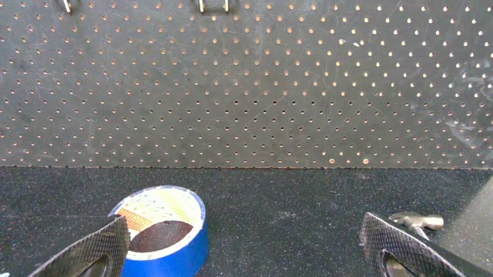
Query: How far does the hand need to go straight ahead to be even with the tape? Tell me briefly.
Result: The tape: 5.4 inches.
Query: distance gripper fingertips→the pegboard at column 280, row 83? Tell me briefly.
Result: It measures 10.0 inches.
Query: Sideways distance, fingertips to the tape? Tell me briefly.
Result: From here, 3.7 inches left.
